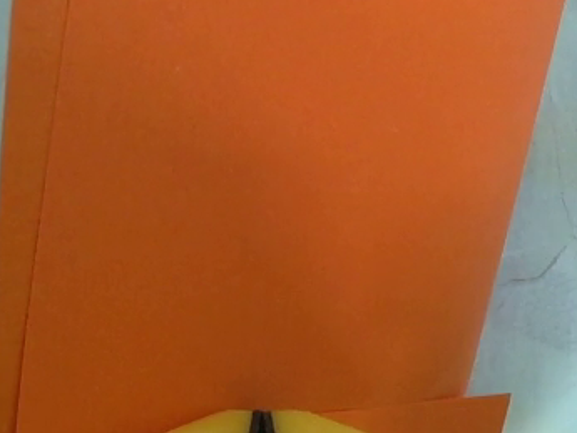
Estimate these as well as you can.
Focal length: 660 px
1. The spot at pixel 477,253 or the spot at pixel 114,82: which one is nearer the camera?
The spot at pixel 114,82
2. what is distance of the spot at pixel 325,290 to the camera
Report lengths in cm.
9.9 cm
3. Depth comparison between the spot at pixel 127,326 and the spot at pixel 514,373: which is farther?
The spot at pixel 514,373
4. What's the z-distance of the spot at pixel 326,363 from the camera (cm)?
10.3 cm
5. Compute the depth of the spot at pixel 373,191 in camera coordinates. Report lengths in cm.
10.2 cm
6. Could you work out the distance between the spot at pixel 477,253 and the spot at pixel 127,326 (cm)?
7.3 cm
